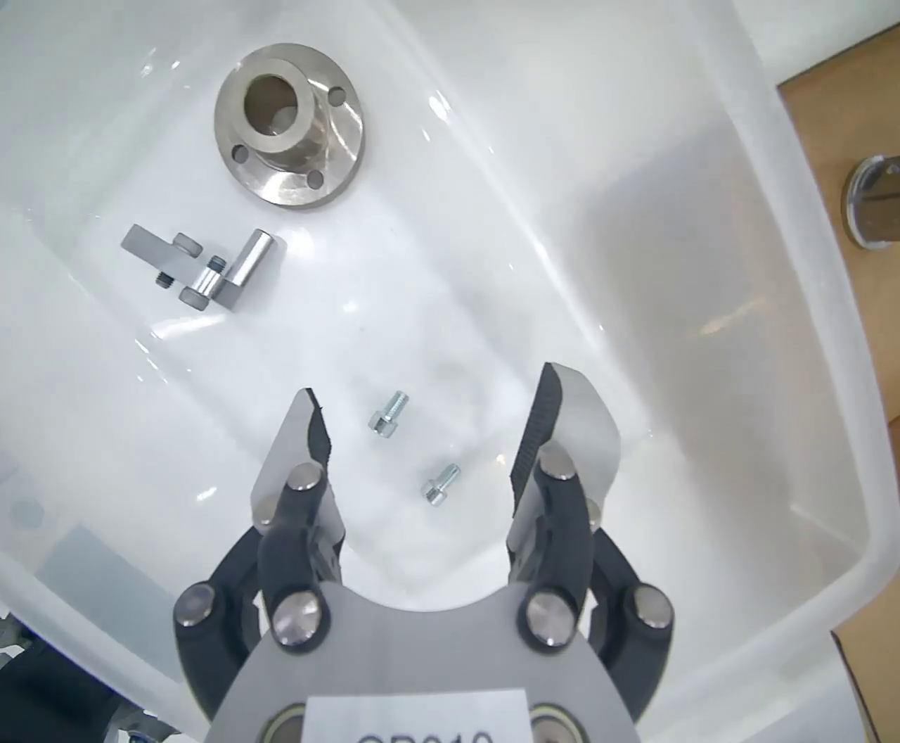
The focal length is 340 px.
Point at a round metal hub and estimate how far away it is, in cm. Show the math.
Pixel: (289, 115)
Edges: (289, 43), (289, 205)
Span in the image = 205 - 43 = 162 px
True span: about 6.5 cm
Depth = focal length * true span / span in the image = 340 * 6.5 / 162 = 13.6 cm
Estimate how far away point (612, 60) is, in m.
0.13
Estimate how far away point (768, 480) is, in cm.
19.4
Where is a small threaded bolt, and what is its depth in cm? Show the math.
Pixel: (436, 488)
Edges: (427, 499), (458, 467)
Span in the image = sqrt((458 - 427)^2 + (499 - 467)^2) = 45 px
True span: about 2.6 cm
Depth = focal length * true span / span in the image = 340 * 2.6 / 45 = 19.6 cm
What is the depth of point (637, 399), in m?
0.17
